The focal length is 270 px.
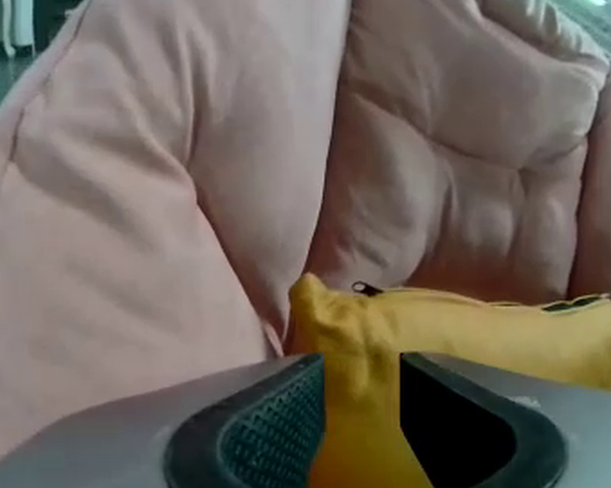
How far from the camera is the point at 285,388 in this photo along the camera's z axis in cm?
7.8

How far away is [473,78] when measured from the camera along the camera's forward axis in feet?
0.597

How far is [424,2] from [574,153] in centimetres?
25.0

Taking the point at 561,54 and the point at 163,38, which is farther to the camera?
the point at 561,54

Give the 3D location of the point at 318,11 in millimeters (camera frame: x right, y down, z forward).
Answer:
(2, -149, 140)

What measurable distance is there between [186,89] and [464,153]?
0.237 m

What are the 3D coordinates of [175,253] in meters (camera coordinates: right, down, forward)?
(-0.053, 0.004, 0.109)

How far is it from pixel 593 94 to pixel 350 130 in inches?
12.28

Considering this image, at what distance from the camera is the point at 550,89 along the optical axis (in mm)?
177

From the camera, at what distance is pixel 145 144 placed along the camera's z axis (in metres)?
0.096

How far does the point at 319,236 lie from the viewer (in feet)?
0.721

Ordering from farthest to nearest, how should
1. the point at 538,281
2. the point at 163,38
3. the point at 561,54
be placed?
the point at 538,281
the point at 561,54
the point at 163,38

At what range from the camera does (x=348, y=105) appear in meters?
0.202

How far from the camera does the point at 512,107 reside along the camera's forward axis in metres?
0.191

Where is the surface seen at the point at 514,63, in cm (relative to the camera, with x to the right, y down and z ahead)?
(18.8, -16.8, 17.1)

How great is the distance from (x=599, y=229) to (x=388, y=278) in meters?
0.294

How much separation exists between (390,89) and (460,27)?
0.086 meters

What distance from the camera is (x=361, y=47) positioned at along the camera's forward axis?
0.183 metres

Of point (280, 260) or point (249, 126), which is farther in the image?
point (280, 260)

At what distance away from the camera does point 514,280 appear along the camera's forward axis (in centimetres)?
25.2

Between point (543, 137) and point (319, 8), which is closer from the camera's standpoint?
point (319, 8)

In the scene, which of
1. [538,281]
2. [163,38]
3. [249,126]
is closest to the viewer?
[163,38]
